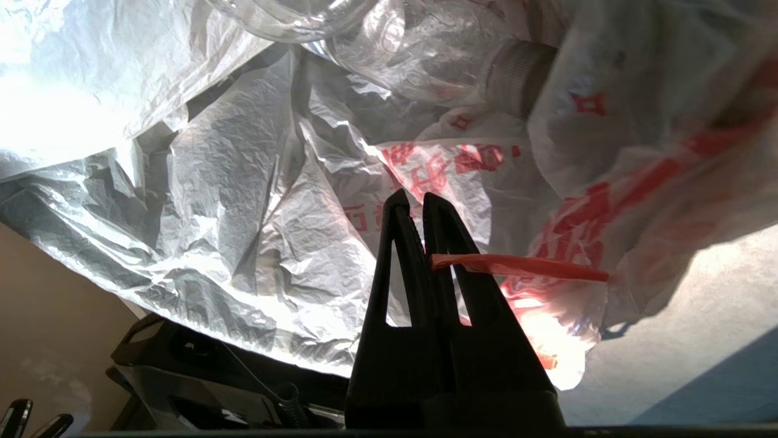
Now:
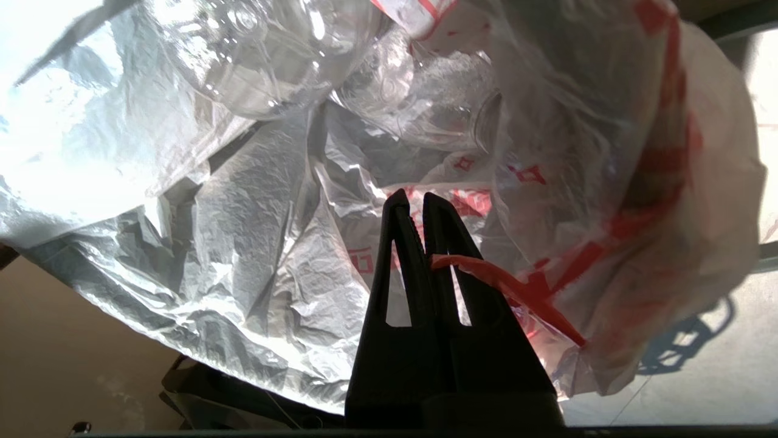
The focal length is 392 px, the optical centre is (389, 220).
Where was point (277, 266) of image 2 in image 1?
[262, 223]
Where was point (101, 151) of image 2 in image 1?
[79, 71]
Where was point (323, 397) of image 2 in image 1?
[316, 357]
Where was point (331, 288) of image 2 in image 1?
[326, 245]
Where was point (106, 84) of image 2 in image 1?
out of view
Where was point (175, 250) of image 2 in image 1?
[149, 202]
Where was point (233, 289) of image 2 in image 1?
[219, 245]
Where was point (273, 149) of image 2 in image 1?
[256, 98]
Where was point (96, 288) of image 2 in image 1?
[59, 240]
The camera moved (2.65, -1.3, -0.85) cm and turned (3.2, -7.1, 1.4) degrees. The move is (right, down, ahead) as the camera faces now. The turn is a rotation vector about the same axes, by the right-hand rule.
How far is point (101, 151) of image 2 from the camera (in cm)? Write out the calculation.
In image 1: (79, 71)
Lens distortion: small
With the camera's turn undone = (79, 71) rotated by (-3.2, 7.1, -1.4) degrees = (153, 113)
Parallax in x = 153 − 101 = 52 px
Pixels from centre = 153 − 389 = -236 px
Depth = (focal length × move right − pixels from centre × move ahead) ÷ parallax = (392 × 2.65 − (-236) × (-0.85)) ÷ 52 = (1038.8 − 200.6) ÷ 52 = 838.2 ÷ 52 = 16.1 cm
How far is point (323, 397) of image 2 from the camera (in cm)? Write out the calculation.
In image 1: (316, 357)
Lens distortion: small
With the camera's turn undone = (316, 357) rotated by (-3.2, 7.1, -1.4) degrees = (368, 381)
Parallax in x = 368 − 323 = 45 px
Pixels from centre = 368 − 389 = -21 px
Depth = (focal length × move right − pixels from centre × move ahead) ÷ parallax = (392 × 2.65 − (-21) × (-0.85)) ÷ 45 = (1038.8 − 17.85) ÷ 45 = 1020.95 ÷ 45 = 22.7 cm
